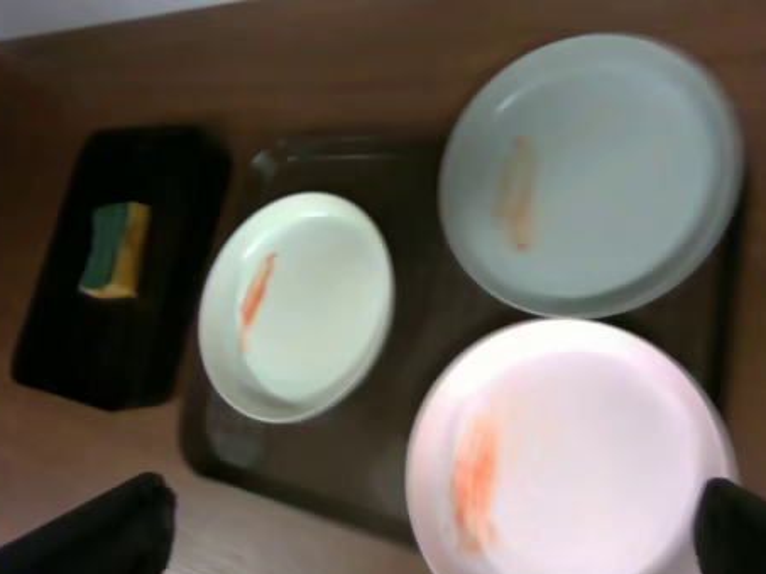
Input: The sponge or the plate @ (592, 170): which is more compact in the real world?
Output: The sponge.
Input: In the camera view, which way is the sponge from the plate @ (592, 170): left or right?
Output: Left.
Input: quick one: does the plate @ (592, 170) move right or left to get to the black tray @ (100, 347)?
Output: Left.
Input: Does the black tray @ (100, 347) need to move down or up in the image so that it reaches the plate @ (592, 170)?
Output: Up.
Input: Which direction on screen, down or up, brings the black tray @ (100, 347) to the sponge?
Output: Up.
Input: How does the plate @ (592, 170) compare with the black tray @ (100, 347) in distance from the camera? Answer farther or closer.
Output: Closer.
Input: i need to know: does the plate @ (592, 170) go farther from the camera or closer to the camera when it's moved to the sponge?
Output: Farther.
